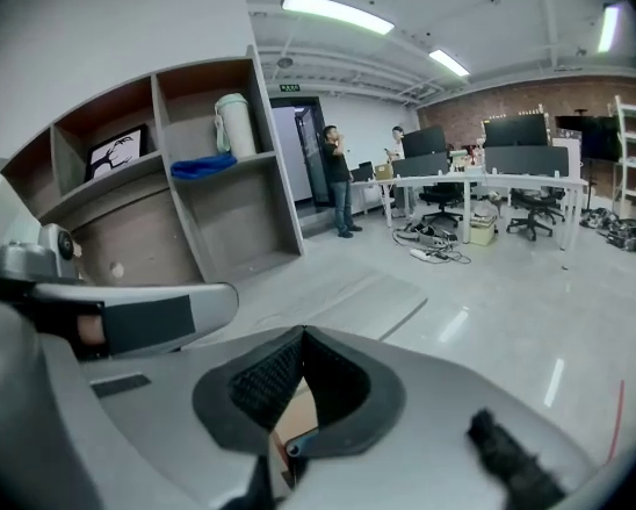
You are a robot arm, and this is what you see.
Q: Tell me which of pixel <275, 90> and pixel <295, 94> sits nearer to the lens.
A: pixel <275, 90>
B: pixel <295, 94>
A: A
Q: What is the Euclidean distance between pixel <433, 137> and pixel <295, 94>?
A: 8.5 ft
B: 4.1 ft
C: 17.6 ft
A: A
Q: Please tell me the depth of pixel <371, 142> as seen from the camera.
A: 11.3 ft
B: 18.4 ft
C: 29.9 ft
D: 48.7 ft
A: A
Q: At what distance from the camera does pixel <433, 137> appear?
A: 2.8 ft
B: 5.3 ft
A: B
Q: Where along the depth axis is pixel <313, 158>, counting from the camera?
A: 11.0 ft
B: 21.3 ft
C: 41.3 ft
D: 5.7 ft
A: A
